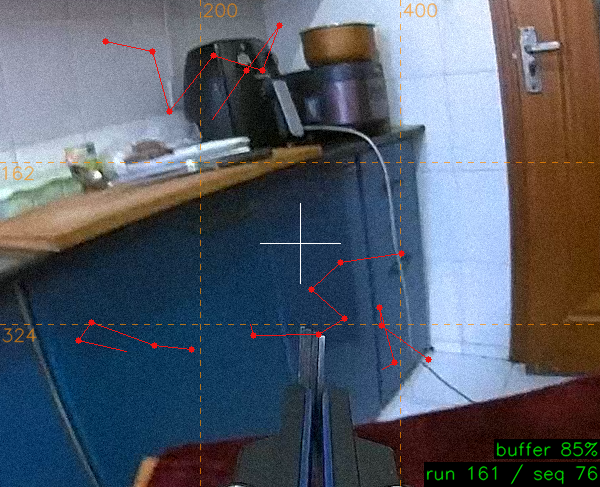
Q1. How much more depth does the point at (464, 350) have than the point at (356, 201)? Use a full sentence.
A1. The range offset of the point at (464, 350) beyond the point at (356, 201) is 44.6 centimetres.

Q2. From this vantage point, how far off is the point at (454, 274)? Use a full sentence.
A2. The camera's distance to the point at (454, 274) comes out to 156.6 centimetres.

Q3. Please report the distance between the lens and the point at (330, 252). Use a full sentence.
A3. Along the camera's viewing axis, the point at (330, 252) is 109.8 centimetres out.

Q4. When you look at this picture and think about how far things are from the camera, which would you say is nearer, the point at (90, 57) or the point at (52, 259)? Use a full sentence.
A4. In this photo, of the point at (90, 57) and the point at (52, 259), the one closer to the camera is the point at (52, 259).

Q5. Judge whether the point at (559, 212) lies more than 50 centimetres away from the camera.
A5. yes

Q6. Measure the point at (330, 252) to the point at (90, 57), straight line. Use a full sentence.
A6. The actual distance between the point at (330, 252) and the point at (90, 57) is close to 77.2 centimetres.

